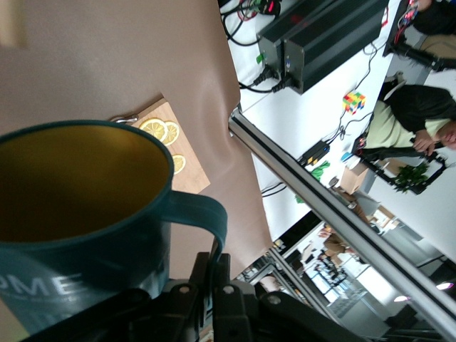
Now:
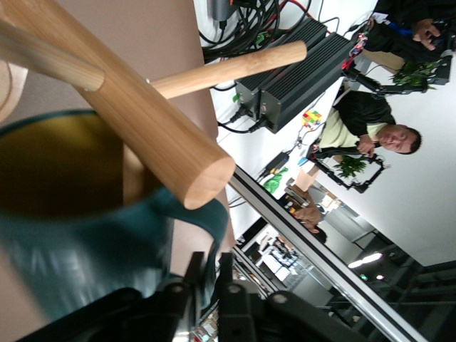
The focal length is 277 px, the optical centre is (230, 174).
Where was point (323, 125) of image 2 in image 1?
[370, 116]
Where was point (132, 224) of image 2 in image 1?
moved
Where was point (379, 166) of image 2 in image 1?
[440, 165]
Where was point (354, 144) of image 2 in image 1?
[409, 143]
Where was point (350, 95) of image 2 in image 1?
[405, 88]
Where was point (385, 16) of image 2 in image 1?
out of view
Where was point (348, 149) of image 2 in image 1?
[403, 149]
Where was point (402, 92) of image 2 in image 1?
out of view
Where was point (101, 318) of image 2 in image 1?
on the gripper
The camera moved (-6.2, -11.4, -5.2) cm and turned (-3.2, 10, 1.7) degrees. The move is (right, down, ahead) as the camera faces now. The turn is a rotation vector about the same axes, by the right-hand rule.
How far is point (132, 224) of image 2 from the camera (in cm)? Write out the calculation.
Match in image 1: it moved, so can't triangulate
Depth ≈ 11.7 cm
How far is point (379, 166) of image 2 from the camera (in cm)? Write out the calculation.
Match in image 1: (440, 165)
Lens distortion: small
Without the rotation = (440, 165) rotated by (3.2, -10, -1.7) degrees = (372, 146)
Shift in y = 146 - 166 = -20 px
Pixels from centre = 146 - 174 = -28 px
Depth = (focal length × move down - pixels from centre × move ahead) / shift = (277 × (-11.4) - (-28) × (-5.2)) / (-20) = (-3157.8 - 145.6) / (-20) = -3303.4 / (-20) = 165.2 cm
